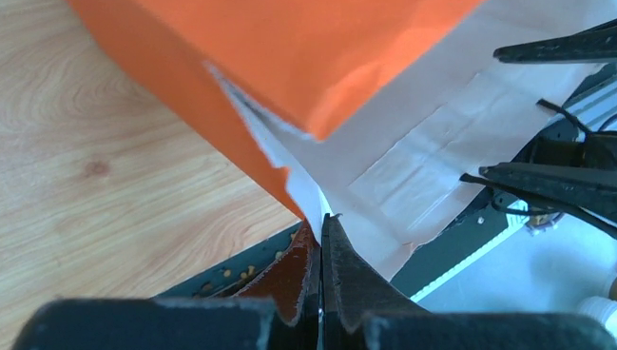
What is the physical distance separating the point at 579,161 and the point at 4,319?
0.60 m

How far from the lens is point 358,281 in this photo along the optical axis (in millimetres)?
87

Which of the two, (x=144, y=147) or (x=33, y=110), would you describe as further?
(x=144, y=147)

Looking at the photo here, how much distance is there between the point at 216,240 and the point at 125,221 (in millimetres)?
77

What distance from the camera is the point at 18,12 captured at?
280mm

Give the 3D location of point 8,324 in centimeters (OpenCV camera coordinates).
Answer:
(-21.6, 10.8, 30.3)

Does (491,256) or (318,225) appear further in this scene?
(491,256)

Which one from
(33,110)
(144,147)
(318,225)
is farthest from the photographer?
(144,147)

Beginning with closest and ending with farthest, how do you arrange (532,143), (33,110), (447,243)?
(33,110), (447,243), (532,143)

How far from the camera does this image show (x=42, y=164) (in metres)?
0.30

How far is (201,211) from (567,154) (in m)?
0.45

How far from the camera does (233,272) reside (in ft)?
1.31

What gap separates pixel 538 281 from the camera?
0.61 meters

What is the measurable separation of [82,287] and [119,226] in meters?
0.05

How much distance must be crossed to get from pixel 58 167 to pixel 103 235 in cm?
6.0

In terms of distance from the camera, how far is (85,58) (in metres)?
0.30

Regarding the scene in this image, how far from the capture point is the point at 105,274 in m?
0.33

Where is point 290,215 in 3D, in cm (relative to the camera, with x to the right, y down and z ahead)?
(-1.7, 3.9, 40.1)

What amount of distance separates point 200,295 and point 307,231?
0.985 ft

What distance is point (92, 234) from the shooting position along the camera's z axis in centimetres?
32.0

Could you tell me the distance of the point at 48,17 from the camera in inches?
11.35

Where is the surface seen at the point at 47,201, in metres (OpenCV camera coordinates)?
(-0.189, 0.019, 0.303)

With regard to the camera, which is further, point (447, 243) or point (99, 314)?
point (447, 243)
